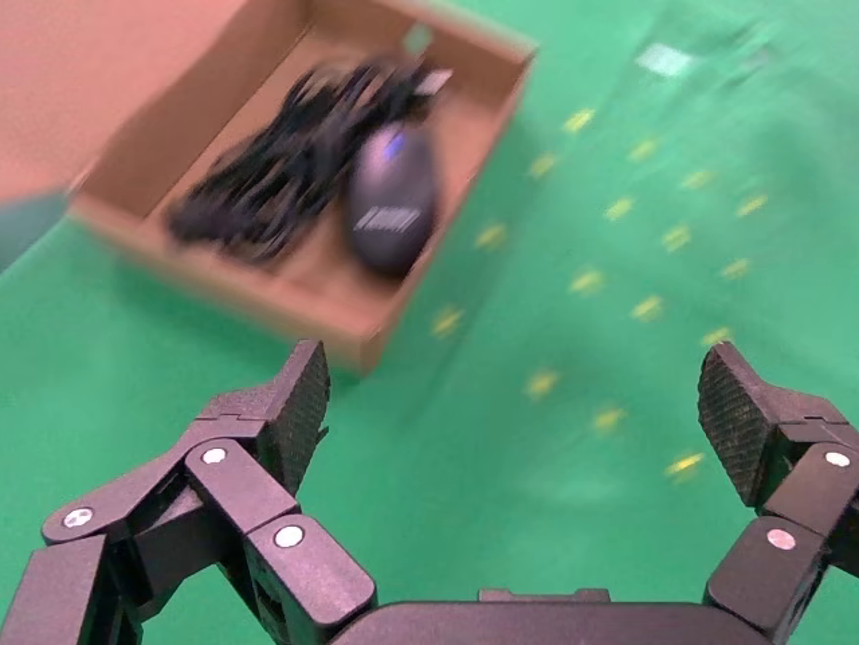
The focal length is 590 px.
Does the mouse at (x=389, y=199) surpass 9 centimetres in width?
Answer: No.
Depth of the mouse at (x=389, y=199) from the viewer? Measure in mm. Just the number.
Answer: 329
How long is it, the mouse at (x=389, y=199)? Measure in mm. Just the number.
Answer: 89
